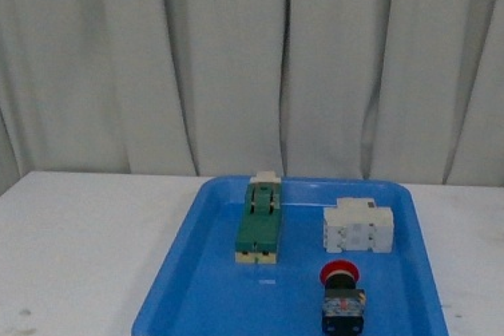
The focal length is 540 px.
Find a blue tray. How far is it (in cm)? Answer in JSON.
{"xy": [206, 305], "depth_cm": 51.9}
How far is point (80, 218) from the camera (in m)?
0.650
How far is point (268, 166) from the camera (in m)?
0.727
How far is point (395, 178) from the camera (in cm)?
74.3
